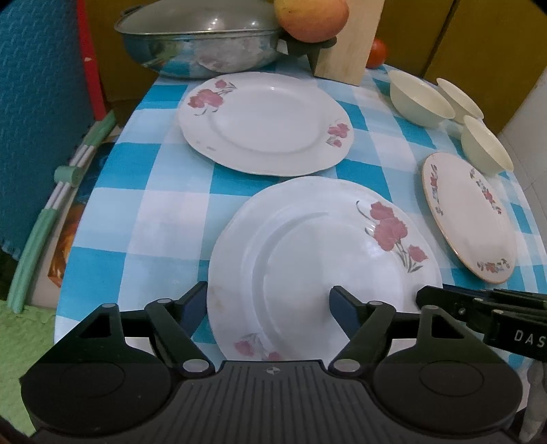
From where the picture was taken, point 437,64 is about 38 centimeters away.
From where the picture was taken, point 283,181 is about 21 centimeters away.
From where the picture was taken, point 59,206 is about 45 centimeters away.
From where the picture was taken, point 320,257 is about 18 centimeters away.
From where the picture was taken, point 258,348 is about 14 centimeters away.
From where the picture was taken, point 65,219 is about 45 centimeters away.
